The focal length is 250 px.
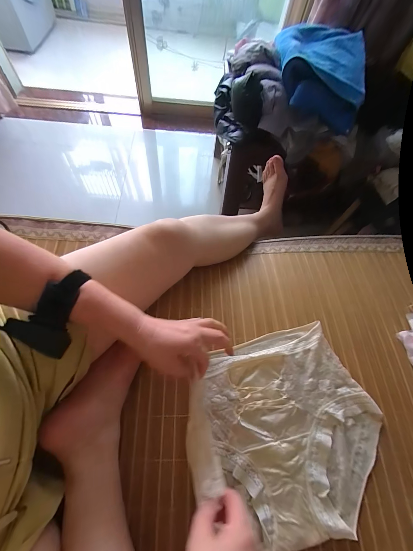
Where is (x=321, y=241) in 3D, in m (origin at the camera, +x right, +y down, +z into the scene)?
(0.287, -0.084, 0.613)

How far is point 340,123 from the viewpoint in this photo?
79.3cm

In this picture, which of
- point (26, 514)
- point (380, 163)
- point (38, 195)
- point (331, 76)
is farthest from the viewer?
point (38, 195)

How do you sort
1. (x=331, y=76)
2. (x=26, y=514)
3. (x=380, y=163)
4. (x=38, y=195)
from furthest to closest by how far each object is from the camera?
(x=38, y=195), (x=380, y=163), (x=331, y=76), (x=26, y=514)

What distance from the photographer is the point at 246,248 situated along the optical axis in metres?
0.611

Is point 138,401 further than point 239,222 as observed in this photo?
No

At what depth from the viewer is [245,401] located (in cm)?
41.9

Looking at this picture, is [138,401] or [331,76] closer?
[138,401]

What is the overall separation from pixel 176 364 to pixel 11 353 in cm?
21.9

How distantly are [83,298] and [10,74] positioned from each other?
1.713m

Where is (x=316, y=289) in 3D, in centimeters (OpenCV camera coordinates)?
(24.5, 3.2, 54.7)

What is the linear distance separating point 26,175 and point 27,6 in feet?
3.024

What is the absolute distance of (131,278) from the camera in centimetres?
40.8

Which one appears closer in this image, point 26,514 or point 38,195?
point 26,514

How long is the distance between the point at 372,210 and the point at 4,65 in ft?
6.097

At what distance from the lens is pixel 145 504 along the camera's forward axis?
0.361m

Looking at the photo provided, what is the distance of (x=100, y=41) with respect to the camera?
1.803 meters

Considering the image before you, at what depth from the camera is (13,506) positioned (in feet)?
0.910

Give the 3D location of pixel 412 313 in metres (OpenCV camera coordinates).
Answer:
(0.425, 0.078, 0.506)

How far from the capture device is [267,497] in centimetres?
37.3

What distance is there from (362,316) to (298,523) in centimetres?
36.5

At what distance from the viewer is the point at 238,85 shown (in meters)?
0.798

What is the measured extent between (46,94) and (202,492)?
1.923 m
